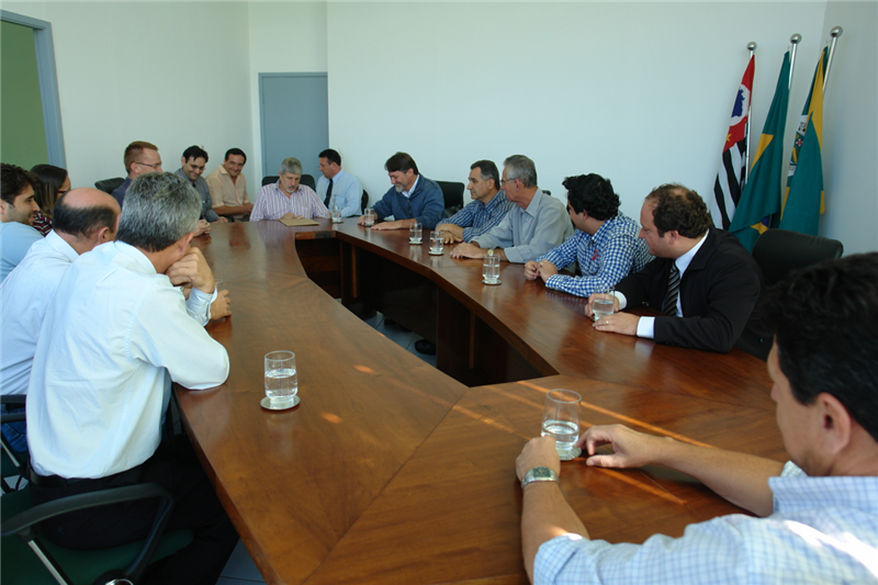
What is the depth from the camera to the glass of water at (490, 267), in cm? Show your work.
Opposite edges: (492, 249), (491, 284)
True size across the view ~ 17.9 cm
Size in pixels = sqrt((492 - 491)**2 + (284 - 249)**2) = 35 px
Focal length ~ 550 px
Depth = focal length * true size / size in pixels = 550 * 17.9 / 35 = 281.3 cm
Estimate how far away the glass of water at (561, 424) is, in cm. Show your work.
Opposite edges: (562, 388), (561, 460)
True size across the view ~ 15.8 cm
Size in pixels = sqrt((562 - 561)**2 + (460 - 388)**2) = 72 px
Depth = focal length * true size / size in pixels = 550 * 15.8 / 72 = 120.7 cm
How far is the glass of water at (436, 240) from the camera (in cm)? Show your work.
Opposite edges: (437, 228), (435, 255)
True size across the view ~ 17.2 cm
Size in pixels = sqrt((437 - 435)**2 + (255 - 228)**2) = 27 px
Depth = focal length * true size / size in pixels = 550 * 17.2 / 27 = 350.4 cm
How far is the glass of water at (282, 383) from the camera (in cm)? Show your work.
Opposite edges: (279, 350), (279, 410)
True size across the view ~ 15.6 cm
Size in pixels = 410 - 350 = 60 px
Depth = focal length * true size / size in pixels = 550 * 15.6 / 60 = 143.0 cm
